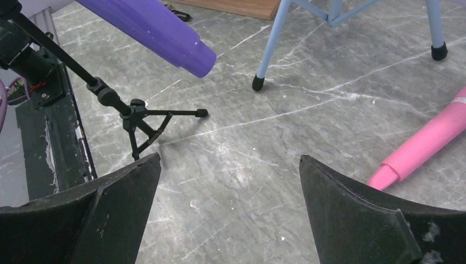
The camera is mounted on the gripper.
- How far should I advance the hand so its fingertips are level with the tripod (centimetres)? Just the number.
= 15.3
- What lateral offset do the fingertips have to make up to be aligned with the tripod (centimetres)?
= left: 14.1
- How far apart are the fingertips and the pink microphone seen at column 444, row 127 (centimetres)? Just the number.
= 31.4
